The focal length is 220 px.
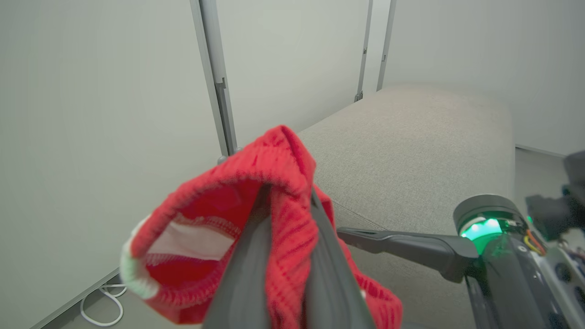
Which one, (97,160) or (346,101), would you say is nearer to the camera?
(97,160)

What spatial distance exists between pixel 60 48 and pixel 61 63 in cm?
2.8

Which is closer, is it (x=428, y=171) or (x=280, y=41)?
(x=428, y=171)

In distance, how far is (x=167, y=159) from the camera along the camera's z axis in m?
0.64

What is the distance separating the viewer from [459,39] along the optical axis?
102.3 centimetres

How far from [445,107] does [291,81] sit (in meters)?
0.59

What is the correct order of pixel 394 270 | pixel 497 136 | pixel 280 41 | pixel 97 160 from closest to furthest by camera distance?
pixel 394 270
pixel 97 160
pixel 497 136
pixel 280 41

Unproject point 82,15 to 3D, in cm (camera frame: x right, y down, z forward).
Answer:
(-41.2, -27.9, 41.1)

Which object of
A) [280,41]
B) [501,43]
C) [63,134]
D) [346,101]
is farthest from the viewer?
[346,101]

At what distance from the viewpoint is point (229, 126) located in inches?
30.88

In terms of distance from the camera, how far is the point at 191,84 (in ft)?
2.08

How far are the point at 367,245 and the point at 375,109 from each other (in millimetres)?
724

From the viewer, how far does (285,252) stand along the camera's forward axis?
0.06 m

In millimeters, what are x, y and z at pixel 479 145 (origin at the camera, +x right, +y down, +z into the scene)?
(482, -30, 560)

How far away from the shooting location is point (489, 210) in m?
0.15

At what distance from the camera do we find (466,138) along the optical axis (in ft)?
1.94

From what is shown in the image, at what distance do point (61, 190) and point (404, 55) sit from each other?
4.911 feet

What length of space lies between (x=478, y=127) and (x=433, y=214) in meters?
0.46

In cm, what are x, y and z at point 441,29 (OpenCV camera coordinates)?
(72.5, -62.1, 105.5)

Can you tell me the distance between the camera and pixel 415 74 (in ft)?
4.01

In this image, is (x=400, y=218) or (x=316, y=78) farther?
(x=316, y=78)

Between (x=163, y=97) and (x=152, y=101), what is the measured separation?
1.13 inches

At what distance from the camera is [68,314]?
57.4 cm
